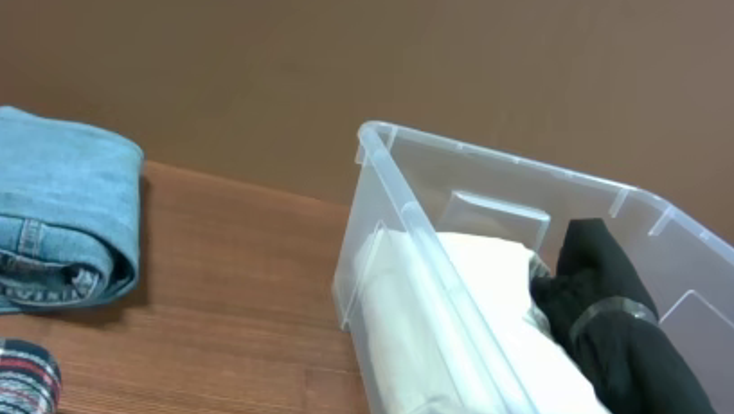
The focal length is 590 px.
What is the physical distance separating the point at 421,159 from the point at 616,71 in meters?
0.265

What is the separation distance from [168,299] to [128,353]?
6.4 cm

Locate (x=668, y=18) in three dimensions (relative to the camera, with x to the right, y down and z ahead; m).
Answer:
(0.279, -0.174, 0.598)

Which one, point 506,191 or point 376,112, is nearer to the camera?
point 506,191

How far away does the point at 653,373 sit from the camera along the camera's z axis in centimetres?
34.8

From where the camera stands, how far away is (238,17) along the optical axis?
52.8 centimetres

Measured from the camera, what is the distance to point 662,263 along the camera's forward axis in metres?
0.504

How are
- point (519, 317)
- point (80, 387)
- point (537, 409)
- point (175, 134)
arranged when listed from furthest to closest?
point (175, 134)
point (519, 317)
point (80, 387)
point (537, 409)

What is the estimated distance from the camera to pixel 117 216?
1.260 feet

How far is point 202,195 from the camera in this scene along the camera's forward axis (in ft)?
1.796

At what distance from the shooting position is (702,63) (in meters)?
0.626

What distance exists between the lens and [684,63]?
623mm

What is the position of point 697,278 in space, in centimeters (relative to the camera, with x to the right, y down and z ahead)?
(24.7, 5.5, 47.0)

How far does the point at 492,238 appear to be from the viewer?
0.502 metres

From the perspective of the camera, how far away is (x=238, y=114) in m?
0.569

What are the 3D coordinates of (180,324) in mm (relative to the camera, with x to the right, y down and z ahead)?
(-124, 78, 372)

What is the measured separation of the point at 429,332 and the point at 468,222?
210 mm

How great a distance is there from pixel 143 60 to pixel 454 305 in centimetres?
41.5

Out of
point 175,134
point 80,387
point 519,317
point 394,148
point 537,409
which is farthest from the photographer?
point 175,134

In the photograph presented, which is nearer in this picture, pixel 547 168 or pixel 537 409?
pixel 537 409

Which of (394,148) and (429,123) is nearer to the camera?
(394,148)

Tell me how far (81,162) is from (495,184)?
0.329 metres

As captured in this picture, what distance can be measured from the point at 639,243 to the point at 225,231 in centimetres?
35.4
